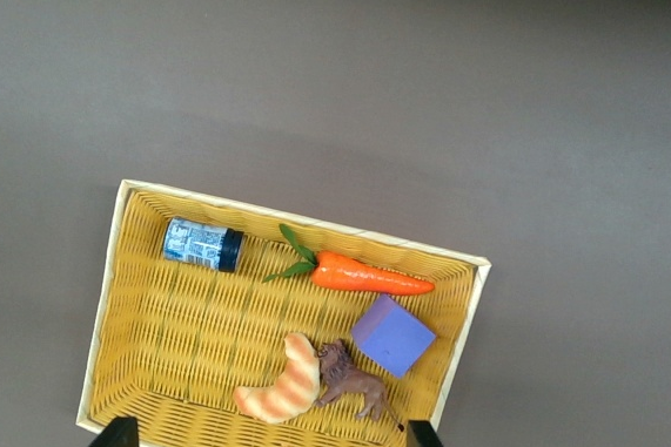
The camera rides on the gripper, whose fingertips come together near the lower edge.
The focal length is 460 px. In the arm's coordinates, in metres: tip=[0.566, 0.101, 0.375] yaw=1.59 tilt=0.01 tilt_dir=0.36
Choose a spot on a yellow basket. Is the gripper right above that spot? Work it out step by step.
Yellow basket: at (152, 368)
Where the gripper would land: (294, 277)
Gap right in the image ≈ -0.173 m
Gap up in the image ≈ -0.110 m
Image right, in the arm's axes = (cos(yaw), sin(yaw)) = (cos(1.59), sin(1.59)) = (-0.019, 1.000)
Image up, in the arm's axes = (-sin(yaw), cos(yaw)) = (-1.000, -0.019)
Move = gap right × image right + gap up × image up = -0.173 × (-0.019, 1.000) + (-0.110) × (-1.000, -0.019) = (0.113, -0.171) m
Goal = tip + move = (0.566, 0.101) + (0.113, -0.171) = (0.679, -0.070) m
Length of the move = √(0.113² + (-0.171)²) = 0.205 m
Lined up (within 0.02 m)? 0.205 ≥ 0.02, so no
